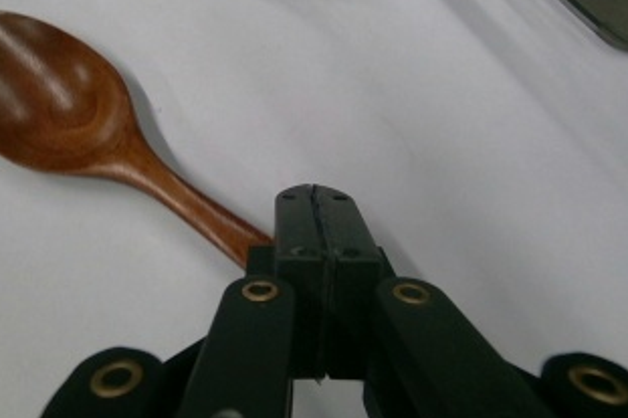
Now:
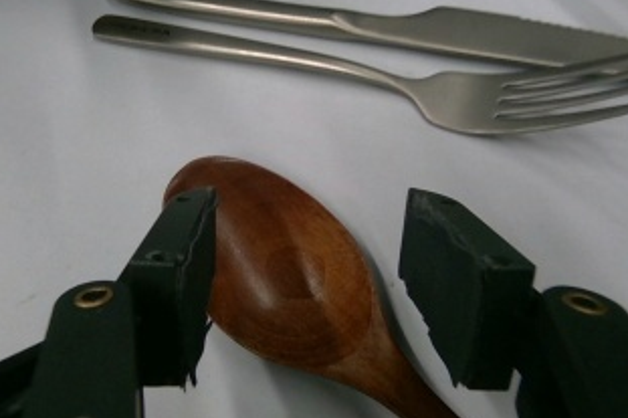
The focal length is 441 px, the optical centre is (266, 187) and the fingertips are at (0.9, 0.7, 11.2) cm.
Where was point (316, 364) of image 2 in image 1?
[79, 167]
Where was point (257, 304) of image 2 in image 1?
[37, 136]
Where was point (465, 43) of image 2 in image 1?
out of view
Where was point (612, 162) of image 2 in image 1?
out of view
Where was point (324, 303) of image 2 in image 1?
[95, 128]
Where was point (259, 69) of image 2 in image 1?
out of view
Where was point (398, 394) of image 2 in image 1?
[142, 175]
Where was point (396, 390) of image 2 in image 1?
[141, 173]
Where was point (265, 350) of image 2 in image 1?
[39, 165]
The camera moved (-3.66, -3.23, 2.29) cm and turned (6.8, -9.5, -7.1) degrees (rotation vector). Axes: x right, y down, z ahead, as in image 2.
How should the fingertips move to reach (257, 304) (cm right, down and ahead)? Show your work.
In image 1: (37, 136)
Lens distortion: small
Corrected for the turn = (37, 136) rotated by (-6.8, 9.5, 7.1) degrees = (129, 169)
Parallax in y = 169 - 304 = -135 px
Pixels from centre = 169 - 187 = -18 px
Depth = (focal length × move down - pixels from centre × move ahead) / parallax = (441 × (-3.23) - (-18) × 2.29) / (-135) = (-1424.43 - (-41.22)) / (-135) = -1383.21 / (-135) = 10.2 cm
Right of the camera = (x - centre x) × depth / focal length = (257 - 266) × 10.2 / 441 = -0.2 cm
Down from the camera = (y - centre y) × depth / focal length = (304 - 187) × 10.2 / 441 = 2.7 cm
Offset = (right, down, depth) - fingertips = (-0.2, 2.7, 10.2) - (0.9, 0.7, 11.2) = (-1.1, 2.0, -1.0) cm
Between the fingers? maybe
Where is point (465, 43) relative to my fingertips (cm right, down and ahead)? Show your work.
In image 1: out of view, so can't triangulate
Estimated depth ≈ 14.5 cm
Right of the camera = (x - centre x) × depth / focal length = (465 - 266) × 14.5 / 441 = 6.5 cm
Down from the camera = (y - centre y) × depth / focal length = (43 - 187) × 14.5 / 441 = -4.7 cm
Offset = (right, down, depth) - fingertips = (6.5, -4.7, 14.5) - (0.9, 0.7, 11.2) = (5.6, -5.4, 3.3) cm
Between the fingers? no
